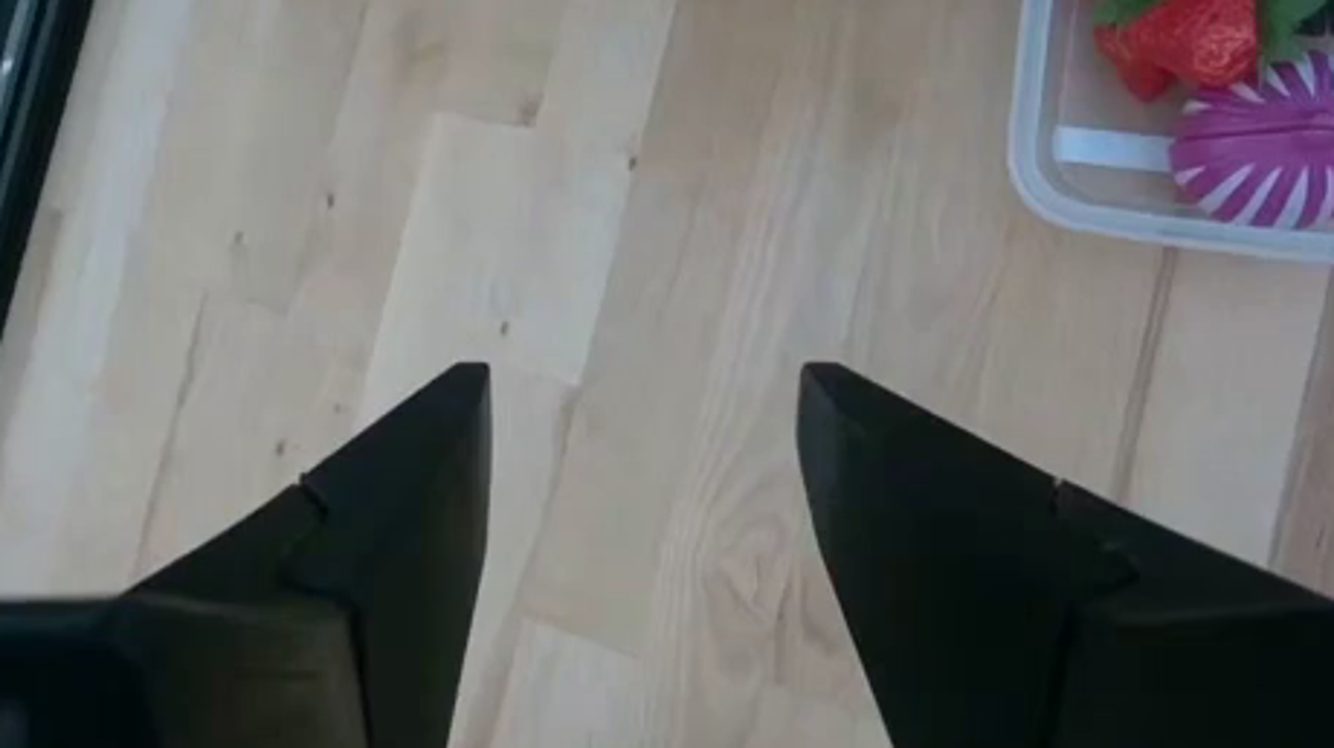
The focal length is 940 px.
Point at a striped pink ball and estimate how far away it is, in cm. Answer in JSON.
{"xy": [1286, 137], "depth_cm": 27.2}
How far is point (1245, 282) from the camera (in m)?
0.31
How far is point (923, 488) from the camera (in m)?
0.08
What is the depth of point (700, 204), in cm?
36.8
